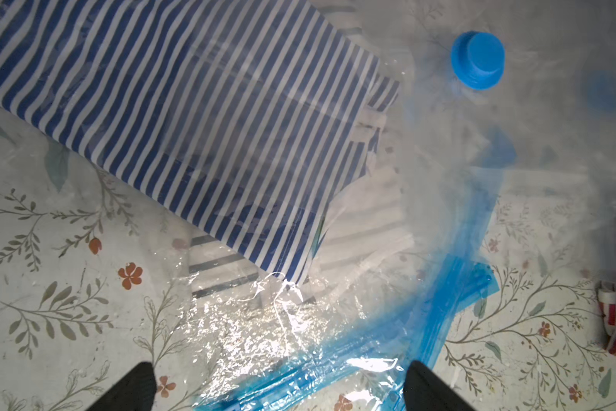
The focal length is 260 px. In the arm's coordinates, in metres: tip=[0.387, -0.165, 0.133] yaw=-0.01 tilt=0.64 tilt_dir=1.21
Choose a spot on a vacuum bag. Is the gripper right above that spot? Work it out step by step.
Vacuum bag: at (248, 329)
Going straight down, the gripper lands at: (242, 314)
Gap right in the picture ≈ 0.005 m
Gap up in the picture ≈ -0.012 m
Picture right, in the arm's axes = (cos(yaw), sin(yaw)) = (cos(-0.01), sin(-0.01)) = (1.000, -0.010)
Picture up, in the arm's axes = (-sin(yaw), cos(yaw)) = (0.010, 1.000)
Move = gap right × picture right + gap up × picture up = 0.005 × (1.000, -0.010) + (-0.012) × (0.010, 1.000) = (0.005, -0.012) m
New position = tip + move = (0.387, -0.165) + (0.005, -0.012) = (0.392, -0.177) m
Length of the move = √(0.005² + (-0.012)²) = 0.013 m
Lined up (within 0.02 m)? 0.013 < 0.02, so yes
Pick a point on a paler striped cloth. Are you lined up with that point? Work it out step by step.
Paler striped cloth: at (360, 225)
Going straight down, the gripper lands at: (242, 314)
Gap right in the picture ≈ 0.105 m
Gap up in the picture ≈ 0.069 m
Picture right, in the arm's axes = (cos(yaw), sin(yaw)) = (cos(-0.01), sin(-0.01)) = (1.000, -0.010)
Picture up, in the arm's axes = (-sin(yaw), cos(yaw)) = (0.010, 1.000)
Move = gap right × picture right + gap up × picture up = 0.105 × (1.000, -0.010) + 0.069 × (0.010, 1.000) = (0.106, 0.068) m
New position = tip + move = (0.387, -0.165) + (0.106, 0.068) = (0.493, -0.097) m
Length of the move = √(0.106² + 0.068²) = 0.126 m
Lined up (within 0.02 m)? 0.126 ≥ 0.02, so no
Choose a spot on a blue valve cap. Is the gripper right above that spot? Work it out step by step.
Blue valve cap: at (477, 60)
Going straight down, the gripper lands at: (242, 314)
Gap right in the picture ≈ 0.223 m
Gap up in the picture ≈ 0.222 m
Picture right, in the arm's axes = (cos(yaw), sin(yaw)) = (cos(-0.01), sin(-0.01)) = (1.000, -0.010)
Picture up, in the arm's axes = (-sin(yaw), cos(yaw)) = (0.010, 1.000)
Move = gap right × picture right + gap up × picture up = 0.223 × (1.000, -0.010) + 0.222 × (0.010, 1.000) = (0.225, 0.220) m
New position = tip + move = (0.387, -0.165) + (0.225, 0.220) = (0.612, 0.055) m
Length of the move = √(0.225² + 0.220²) = 0.315 m
Lined up (within 0.02 m)? 0.315 ≥ 0.02, so no
